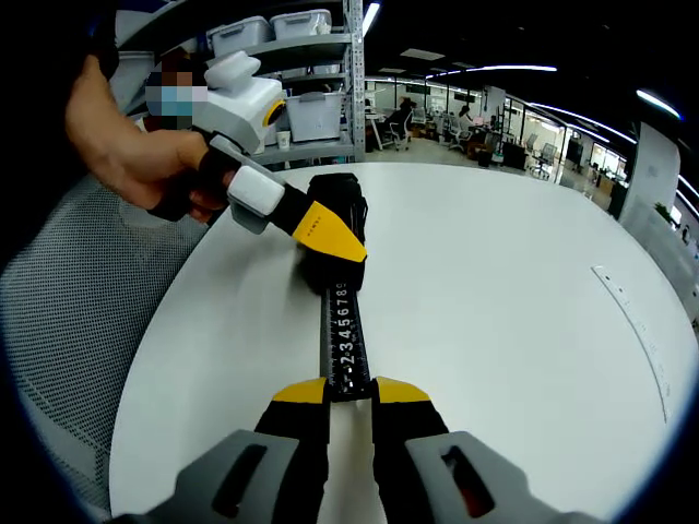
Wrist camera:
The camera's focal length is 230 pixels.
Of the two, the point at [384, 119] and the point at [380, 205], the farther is the point at [384, 119].
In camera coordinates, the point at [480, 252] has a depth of 23.8 centimetres.
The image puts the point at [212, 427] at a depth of 10.2 centimetres.
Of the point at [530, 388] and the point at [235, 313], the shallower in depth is the point at [530, 388].
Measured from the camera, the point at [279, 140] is 95.4 centimetres away.
